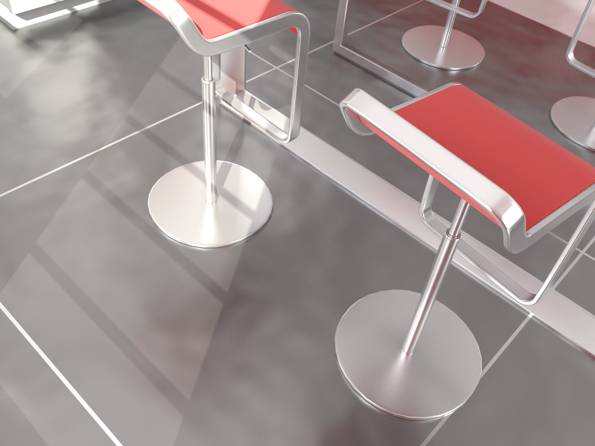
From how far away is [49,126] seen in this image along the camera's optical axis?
226 centimetres

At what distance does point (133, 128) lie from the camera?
2292 millimetres

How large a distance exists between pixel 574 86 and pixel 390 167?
1201mm

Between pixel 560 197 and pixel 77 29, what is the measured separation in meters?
2.42

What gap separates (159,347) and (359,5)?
2.29 metres

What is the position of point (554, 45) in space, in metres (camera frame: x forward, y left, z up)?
(3.08, -1.35, 0.93)

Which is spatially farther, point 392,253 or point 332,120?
point 332,120

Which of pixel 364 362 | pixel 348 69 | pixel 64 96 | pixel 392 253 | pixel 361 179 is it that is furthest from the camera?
pixel 348 69

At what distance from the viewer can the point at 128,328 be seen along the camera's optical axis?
1672mm

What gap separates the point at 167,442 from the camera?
4.77ft

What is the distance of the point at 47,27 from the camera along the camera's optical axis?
9.06 ft

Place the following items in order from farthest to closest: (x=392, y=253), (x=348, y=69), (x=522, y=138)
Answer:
(x=348, y=69), (x=392, y=253), (x=522, y=138)

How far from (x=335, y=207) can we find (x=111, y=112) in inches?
38.7

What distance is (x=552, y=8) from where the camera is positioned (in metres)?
3.40

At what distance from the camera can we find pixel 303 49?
1.60 m

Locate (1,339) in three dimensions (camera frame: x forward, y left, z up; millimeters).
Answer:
(1615, 795, -313)

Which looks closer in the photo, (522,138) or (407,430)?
(522,138)

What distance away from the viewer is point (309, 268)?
6.16 feet

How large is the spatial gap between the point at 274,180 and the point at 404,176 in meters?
0.49

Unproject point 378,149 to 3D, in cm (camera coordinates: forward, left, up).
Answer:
(234, -32, 29)

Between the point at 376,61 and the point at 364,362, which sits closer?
the point at 364,362

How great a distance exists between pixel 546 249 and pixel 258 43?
162 centimetres

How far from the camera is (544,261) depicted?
1.98m
